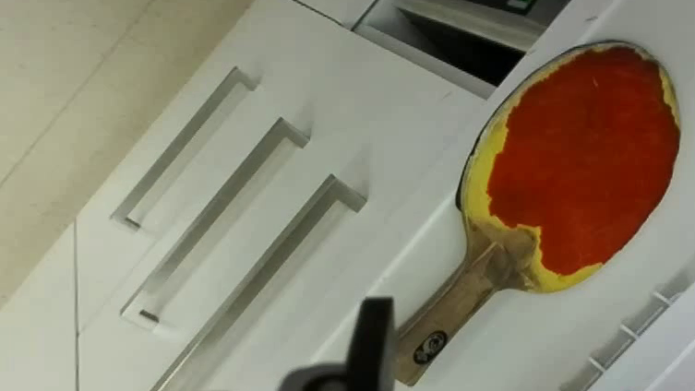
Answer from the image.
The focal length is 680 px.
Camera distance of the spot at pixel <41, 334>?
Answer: 104.1 centimetres
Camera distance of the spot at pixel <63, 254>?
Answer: 121.3 centimetres
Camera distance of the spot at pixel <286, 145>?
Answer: 68.4 centimetres
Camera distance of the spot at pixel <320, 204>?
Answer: 54.5 centimetres
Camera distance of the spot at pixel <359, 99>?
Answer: 66.2 centimetres
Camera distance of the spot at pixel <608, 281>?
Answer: 48.7 centimetres
